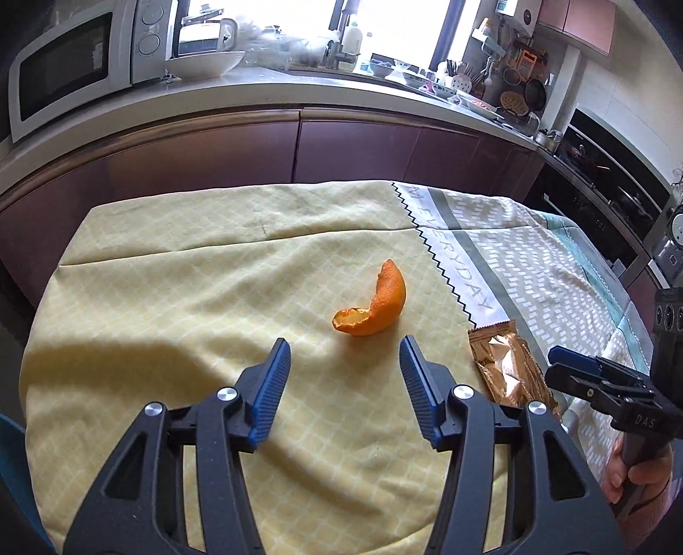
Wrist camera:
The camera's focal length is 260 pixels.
* **kitchen counter position in the image:** <299, 92>
* **tablecloth pixel:** <171, 308>
* **pixel <259, 343> depth:** 0.141 meters
* **line length pixel <506, 283> to the orange peel at pixel <376, 303>:** 0.174 meters
